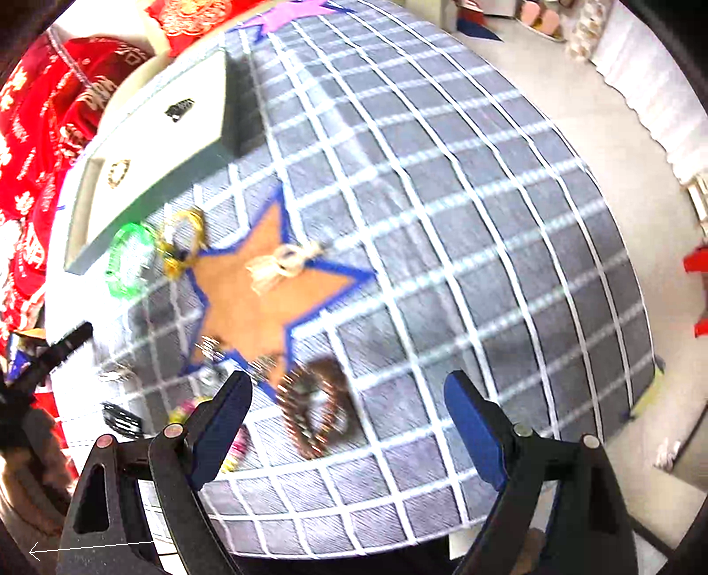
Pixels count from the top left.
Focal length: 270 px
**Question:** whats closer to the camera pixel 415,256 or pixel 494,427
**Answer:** Going with pixel 494,427.

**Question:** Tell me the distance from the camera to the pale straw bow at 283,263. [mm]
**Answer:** It's about 176mm away.

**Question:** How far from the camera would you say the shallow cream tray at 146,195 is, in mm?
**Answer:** Its depth is about 184mm.

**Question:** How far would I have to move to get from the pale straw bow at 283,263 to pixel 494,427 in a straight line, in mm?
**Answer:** That's roughly 152mm.

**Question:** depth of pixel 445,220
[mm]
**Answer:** 161mm, roughly.

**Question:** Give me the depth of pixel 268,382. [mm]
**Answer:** It's about 170mm away.

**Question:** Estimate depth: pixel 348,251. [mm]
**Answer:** That's 171mm.

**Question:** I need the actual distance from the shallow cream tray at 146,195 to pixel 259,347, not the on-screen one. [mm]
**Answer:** Somewhere around 178mm.

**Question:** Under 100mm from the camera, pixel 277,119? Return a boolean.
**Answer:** false

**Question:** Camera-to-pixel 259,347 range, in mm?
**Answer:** That's 174mm.

